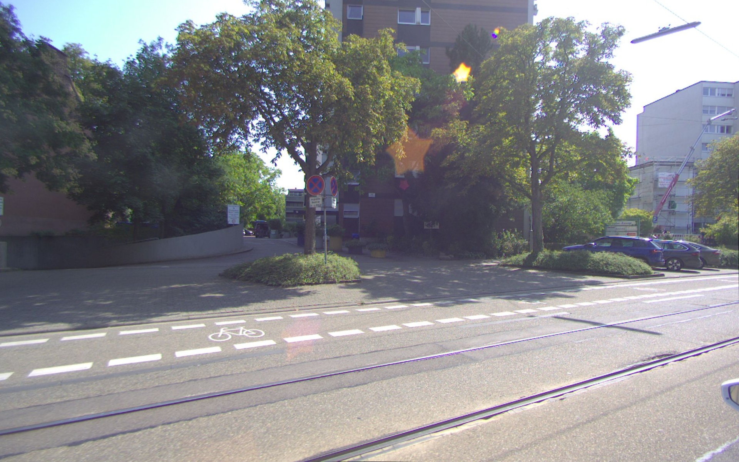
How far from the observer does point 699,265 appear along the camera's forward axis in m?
20.7

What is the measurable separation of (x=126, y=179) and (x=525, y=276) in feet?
62.0

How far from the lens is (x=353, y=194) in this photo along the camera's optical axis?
32.8 meters

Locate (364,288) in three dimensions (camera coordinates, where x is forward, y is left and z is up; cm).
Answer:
(1006, 21, -139)

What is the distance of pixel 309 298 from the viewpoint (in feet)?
28.7

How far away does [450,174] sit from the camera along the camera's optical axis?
20.7 metres

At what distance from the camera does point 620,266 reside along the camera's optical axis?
49.7ft

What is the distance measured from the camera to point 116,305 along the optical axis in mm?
7475

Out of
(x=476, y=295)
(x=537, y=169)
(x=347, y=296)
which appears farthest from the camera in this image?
(x=537, y=169)

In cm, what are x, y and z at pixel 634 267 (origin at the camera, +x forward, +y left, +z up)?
(1527, -1057, -130)

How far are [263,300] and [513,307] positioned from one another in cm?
537

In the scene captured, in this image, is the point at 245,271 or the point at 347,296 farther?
the point at 245,271

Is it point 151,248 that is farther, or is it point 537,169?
point 151,248

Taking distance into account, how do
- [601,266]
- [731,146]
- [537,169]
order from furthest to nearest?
[731,146], [537,169], [601,266]

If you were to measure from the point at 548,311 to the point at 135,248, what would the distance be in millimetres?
20822

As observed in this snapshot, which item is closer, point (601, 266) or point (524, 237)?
point (601, 266)

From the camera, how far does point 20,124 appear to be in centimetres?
1330

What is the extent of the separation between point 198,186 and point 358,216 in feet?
35.9

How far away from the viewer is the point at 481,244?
77.7 ft

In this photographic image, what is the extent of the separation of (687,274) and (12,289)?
75.1 feet

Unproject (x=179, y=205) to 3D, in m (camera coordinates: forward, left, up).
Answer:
(28.68, 14.55, 2.05)

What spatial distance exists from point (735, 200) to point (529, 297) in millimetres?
34491

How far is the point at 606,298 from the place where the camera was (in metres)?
9.28
